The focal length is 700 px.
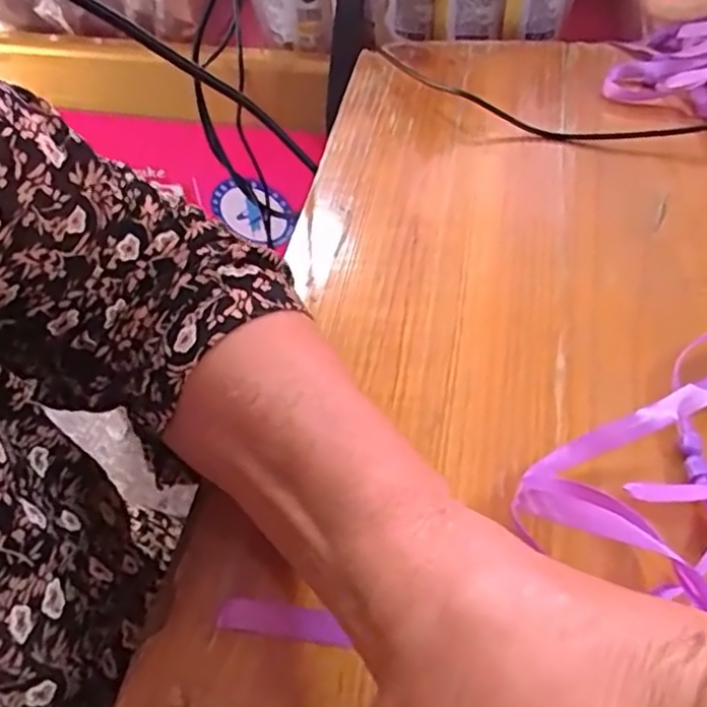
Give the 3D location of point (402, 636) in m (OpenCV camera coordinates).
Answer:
(0.010, 0.058, 0.151)

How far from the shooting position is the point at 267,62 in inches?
21.94

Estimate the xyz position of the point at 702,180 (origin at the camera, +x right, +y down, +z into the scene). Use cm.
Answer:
(19.4, -9.7, 38.3)

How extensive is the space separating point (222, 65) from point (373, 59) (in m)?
0.143

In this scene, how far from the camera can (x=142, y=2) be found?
1.855 feet

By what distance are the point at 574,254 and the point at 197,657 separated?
0.247 meters

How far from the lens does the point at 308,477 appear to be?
196 millimetres

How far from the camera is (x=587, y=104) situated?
43.2 centimetres

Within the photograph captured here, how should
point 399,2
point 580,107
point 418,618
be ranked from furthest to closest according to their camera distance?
point 399,2, point 580,107, point 418,618

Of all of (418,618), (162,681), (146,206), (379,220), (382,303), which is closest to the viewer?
(418,618)

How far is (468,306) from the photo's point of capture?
0.330m

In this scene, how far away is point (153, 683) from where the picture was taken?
244 mm

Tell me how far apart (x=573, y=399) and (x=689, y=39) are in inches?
11.35

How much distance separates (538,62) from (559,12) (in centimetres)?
11.3

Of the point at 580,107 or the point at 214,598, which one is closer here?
the point at 214,598

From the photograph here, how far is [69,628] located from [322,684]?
0.102 m

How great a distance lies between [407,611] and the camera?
15.1 cm

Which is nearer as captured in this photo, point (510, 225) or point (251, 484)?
point (251, 484)

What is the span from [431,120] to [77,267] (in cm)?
25.9

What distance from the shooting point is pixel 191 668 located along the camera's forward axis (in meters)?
0.245

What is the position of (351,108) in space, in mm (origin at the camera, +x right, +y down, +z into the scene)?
(-1, -171, 468)

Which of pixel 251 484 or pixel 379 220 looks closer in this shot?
pixel 251 484

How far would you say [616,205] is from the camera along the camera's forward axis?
371mm
